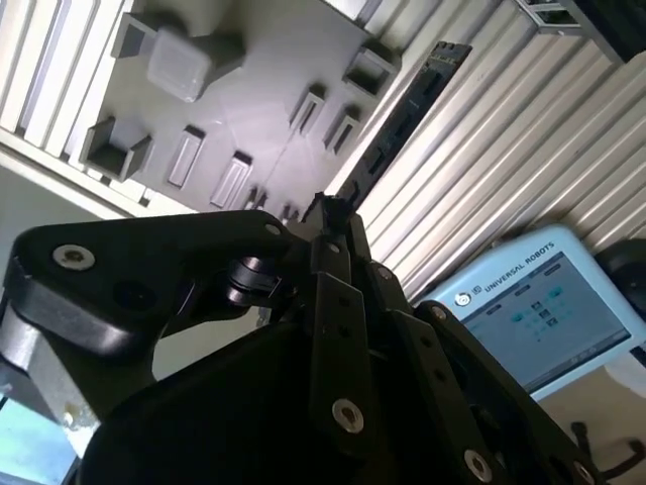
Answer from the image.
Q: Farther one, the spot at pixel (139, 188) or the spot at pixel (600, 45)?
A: the spot at pixel (139, 188)
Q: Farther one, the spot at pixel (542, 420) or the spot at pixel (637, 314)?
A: the spot at pixel (637, 314)
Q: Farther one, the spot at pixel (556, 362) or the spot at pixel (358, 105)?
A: the spot at pixel (556, 362)
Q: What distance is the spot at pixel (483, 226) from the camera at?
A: 41.4 centimetres
